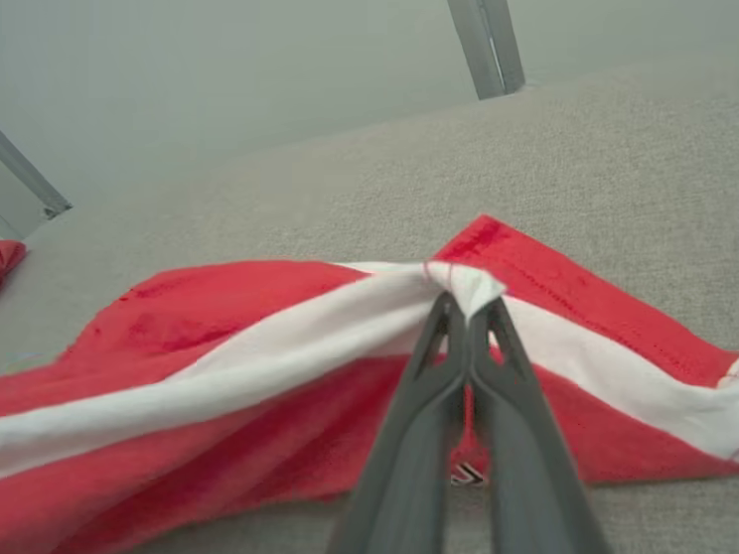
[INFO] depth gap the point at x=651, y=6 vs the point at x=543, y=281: 34.4 cm
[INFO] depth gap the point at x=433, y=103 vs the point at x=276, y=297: 51.3 cm
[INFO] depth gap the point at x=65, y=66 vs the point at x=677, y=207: 71.1 cm
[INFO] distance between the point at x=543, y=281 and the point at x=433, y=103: 59.2 cm
